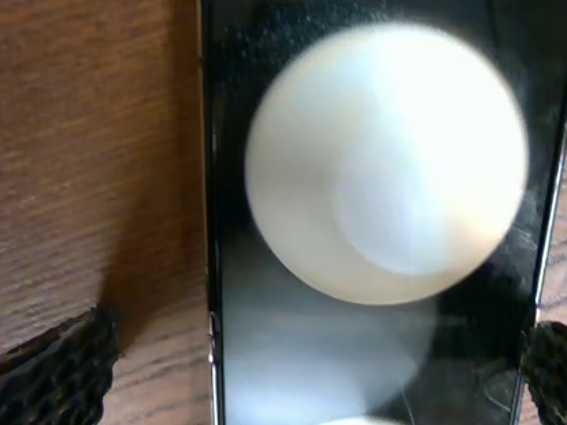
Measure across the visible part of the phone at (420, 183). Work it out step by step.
Real size ≈ 7.2 cm
Endpoints: (207, 183), (558, 183)
Size in pixels = 558 − 207 = 351 px
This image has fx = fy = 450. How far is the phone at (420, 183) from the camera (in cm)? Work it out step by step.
Depth = focal length × real size / size in pixels = 450 × 7.2 / 351 = 9.2 cm
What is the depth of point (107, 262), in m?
0.093
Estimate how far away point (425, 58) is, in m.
0.083
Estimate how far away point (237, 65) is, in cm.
8.2
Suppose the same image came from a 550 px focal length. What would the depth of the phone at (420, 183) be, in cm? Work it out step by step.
Depth = focal length × real size / size in pixels = 550 × 7.2 / 351 = 11.3 cm
